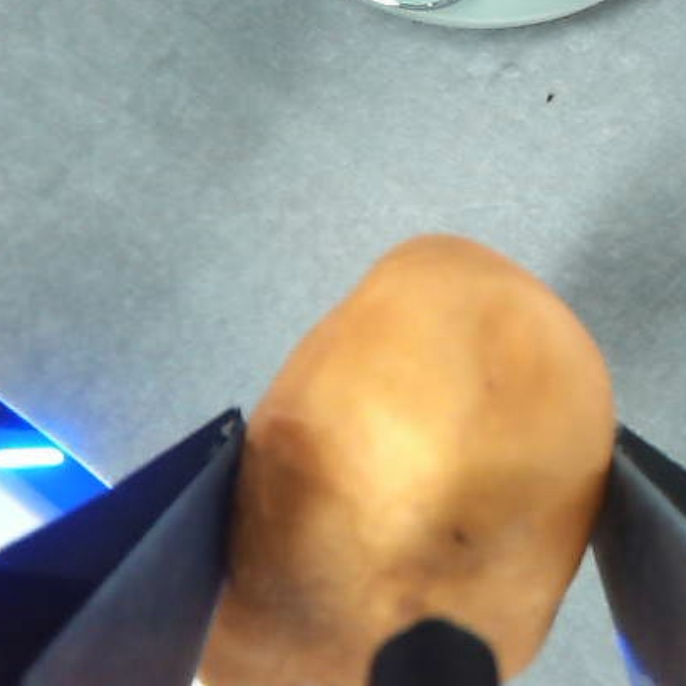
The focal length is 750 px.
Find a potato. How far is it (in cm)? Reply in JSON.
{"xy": [428, 452], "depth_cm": 9.0}
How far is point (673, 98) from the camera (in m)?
0.363
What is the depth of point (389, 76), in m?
0.352
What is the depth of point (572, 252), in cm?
35.1
